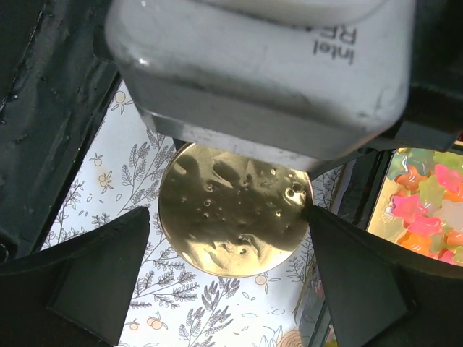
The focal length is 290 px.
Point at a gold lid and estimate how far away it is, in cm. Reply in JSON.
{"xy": [234, 209], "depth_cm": 14.8}
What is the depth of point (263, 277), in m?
0.23
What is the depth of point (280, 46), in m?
0.04
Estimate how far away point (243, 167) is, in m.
0.14
